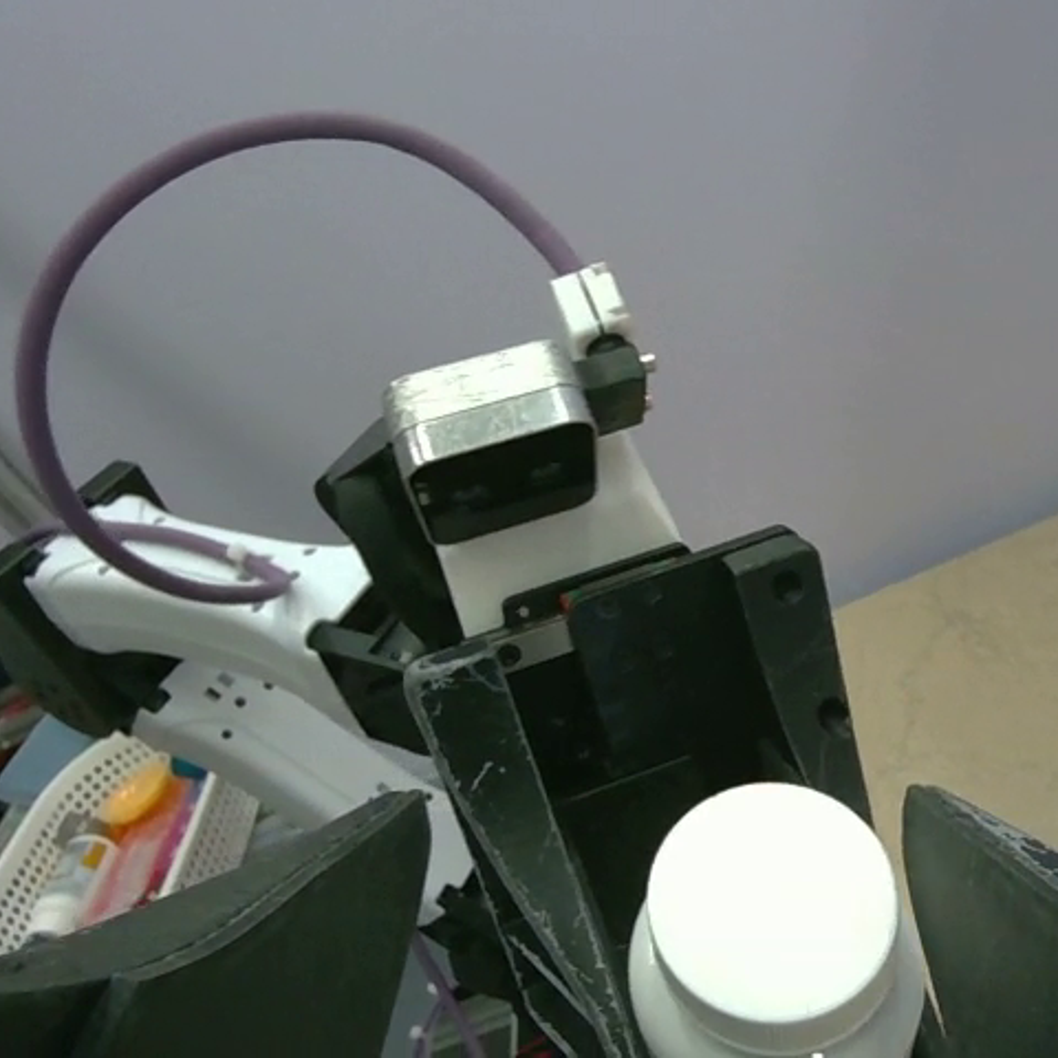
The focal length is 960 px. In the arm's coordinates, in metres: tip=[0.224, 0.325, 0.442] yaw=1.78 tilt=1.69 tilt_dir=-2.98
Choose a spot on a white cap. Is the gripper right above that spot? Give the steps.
White cap: pixel (770, 902)
Where the gripper would land: (696, 837)
Offset right in the picture ~ 0.009 m
Offset up in the picture ~ -0.011 m
Picture right, in the arm's axes = (cos(yaw), sin(yaw)) = (cos(1.78), sin(1.78)) = (-0.208, 0.978)
Picture up, in the arm's axes = (-sin(yaw), cos(yaw)) = (-0.978, -0.208)
Move = offset right * picture right + offset up * picture up = 0.009 * (-0.208, 0.978) + (-0.011) * (-0.978, -0.208) = (0.009, 0.011) m
New position = tip + move = (0.224, 0.325) + (0.009, 0.011) = (0.233, 0.336) m
Length of the move = sqrt(0.009**2 + 0.011**2) = 0.014 m
Lined up (within 0.02 m)? 0.014 < 0.02, so yes
